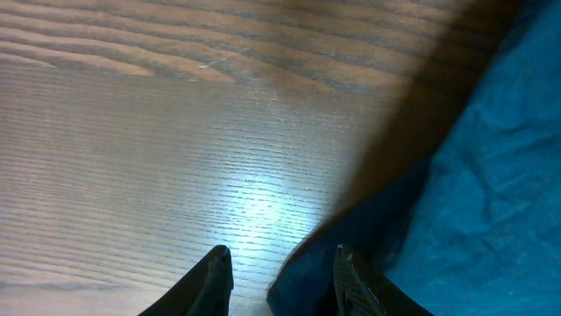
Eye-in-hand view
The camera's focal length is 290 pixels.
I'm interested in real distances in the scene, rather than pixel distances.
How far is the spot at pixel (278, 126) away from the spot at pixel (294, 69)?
4.3 centimetres
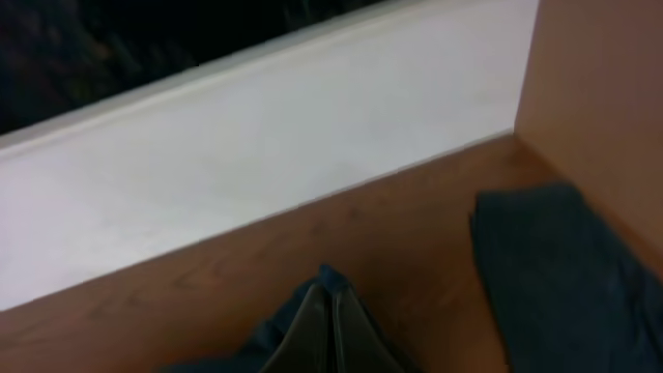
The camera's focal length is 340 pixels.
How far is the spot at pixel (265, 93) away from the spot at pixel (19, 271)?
69.4 centimetres
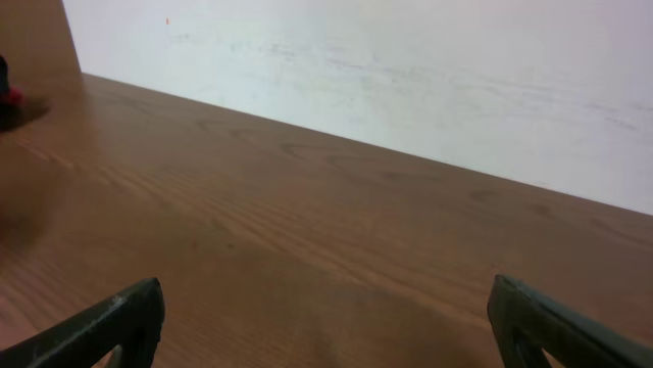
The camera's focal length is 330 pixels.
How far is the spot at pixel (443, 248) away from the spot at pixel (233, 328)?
25.0 centimetres
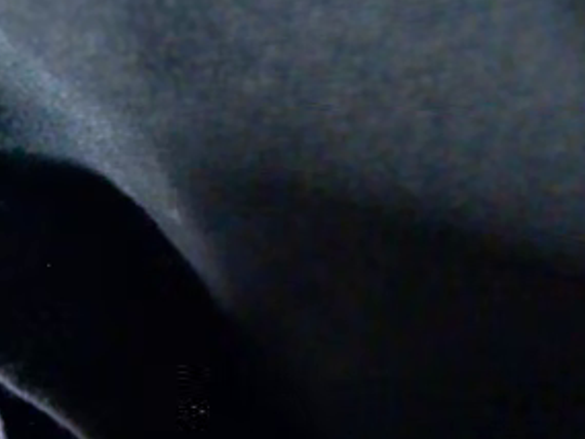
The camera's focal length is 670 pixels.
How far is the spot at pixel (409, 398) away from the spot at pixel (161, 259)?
3.8 centimetres
